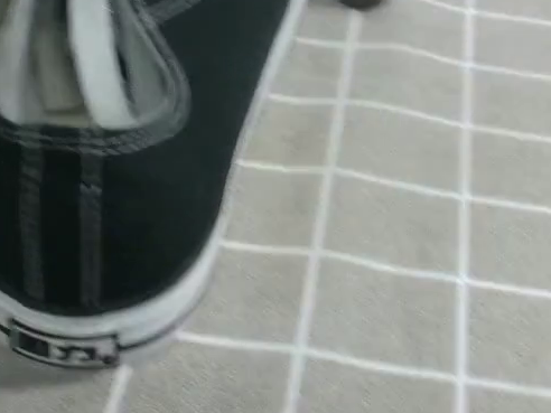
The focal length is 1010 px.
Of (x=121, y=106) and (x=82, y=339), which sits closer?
(x=82, y=339)

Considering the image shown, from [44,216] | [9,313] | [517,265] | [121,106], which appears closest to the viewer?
[44,216]

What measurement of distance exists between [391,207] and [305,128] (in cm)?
4.7

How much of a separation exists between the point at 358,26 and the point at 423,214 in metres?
0.11

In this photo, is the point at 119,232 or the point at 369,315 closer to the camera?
the point at 119,232

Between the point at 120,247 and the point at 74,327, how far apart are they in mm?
30

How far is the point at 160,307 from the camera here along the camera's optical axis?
0.28 meters

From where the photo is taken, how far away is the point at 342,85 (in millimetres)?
385

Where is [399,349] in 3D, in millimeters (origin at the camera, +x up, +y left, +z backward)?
(-42, -37, -300)

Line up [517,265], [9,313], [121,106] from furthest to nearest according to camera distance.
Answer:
1. [517,265]
2. [121,106]
3. [9,313]

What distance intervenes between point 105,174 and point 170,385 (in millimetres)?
75

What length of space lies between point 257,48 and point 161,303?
11.1 centimetres

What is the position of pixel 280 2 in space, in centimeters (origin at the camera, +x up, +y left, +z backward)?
(7.4, -0.2, -37.1)

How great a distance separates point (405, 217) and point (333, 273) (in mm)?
37

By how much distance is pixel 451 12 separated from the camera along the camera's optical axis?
1.403 ft

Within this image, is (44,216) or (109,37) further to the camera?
(109,37)

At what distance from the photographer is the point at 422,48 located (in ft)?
1.33

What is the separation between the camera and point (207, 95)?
0.978 ft

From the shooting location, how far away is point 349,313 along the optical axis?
0.31 meters

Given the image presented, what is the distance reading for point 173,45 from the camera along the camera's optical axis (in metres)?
0.30

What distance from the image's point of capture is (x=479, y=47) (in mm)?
413

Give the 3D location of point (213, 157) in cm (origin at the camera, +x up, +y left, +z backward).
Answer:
(1.4, 1.8, -28.7)

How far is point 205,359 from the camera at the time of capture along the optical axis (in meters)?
0.29
